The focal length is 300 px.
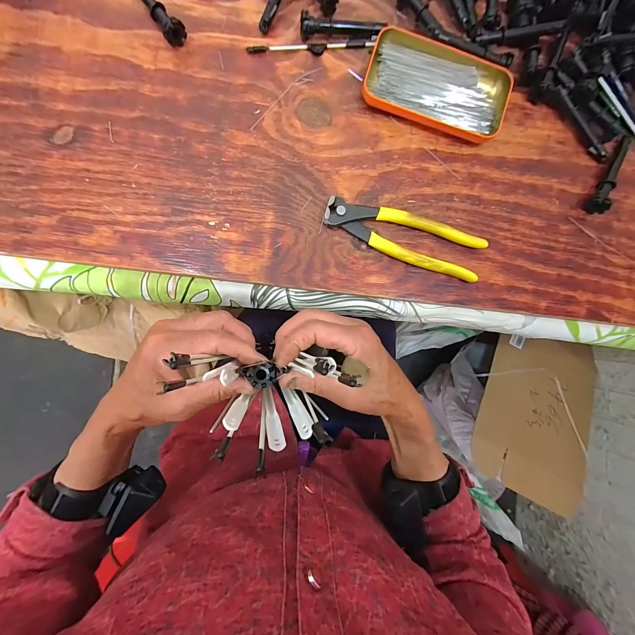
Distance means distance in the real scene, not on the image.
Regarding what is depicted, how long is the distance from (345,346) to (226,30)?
0.341 meters

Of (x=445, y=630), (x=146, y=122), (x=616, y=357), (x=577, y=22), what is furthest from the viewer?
(x=616, y=357)

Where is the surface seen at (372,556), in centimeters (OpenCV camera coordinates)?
(3.9, 17.0, 21.0)

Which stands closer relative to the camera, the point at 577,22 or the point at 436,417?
the point at 577,22

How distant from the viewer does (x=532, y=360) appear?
30.28 inches

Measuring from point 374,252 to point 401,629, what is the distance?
11.05 inches

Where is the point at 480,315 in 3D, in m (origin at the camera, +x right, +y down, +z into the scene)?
(0.181, -0.002, 0.327)

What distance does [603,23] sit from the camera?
31.5cm

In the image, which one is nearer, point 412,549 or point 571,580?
point 412,549

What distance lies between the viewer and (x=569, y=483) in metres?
0.808

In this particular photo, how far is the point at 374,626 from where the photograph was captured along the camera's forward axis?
0.569 feet

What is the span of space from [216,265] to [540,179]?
358 mm

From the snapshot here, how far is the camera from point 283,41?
1.000ft

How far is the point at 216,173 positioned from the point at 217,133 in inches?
1.61

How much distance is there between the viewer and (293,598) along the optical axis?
174mm

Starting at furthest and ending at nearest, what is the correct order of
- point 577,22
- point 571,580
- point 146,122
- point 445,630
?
point 571,580 → point 577,22 → point 146,122 → point 445,630

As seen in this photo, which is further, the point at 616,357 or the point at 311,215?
the point at 616,357

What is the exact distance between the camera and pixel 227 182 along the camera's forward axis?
29.3 centimetres

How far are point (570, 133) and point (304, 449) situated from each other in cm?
48.6

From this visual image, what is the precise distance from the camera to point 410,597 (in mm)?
192

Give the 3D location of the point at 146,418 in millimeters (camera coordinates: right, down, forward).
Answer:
(-138, 82, 239)

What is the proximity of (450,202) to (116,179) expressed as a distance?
335 millimetres

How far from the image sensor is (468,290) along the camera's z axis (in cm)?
31.0
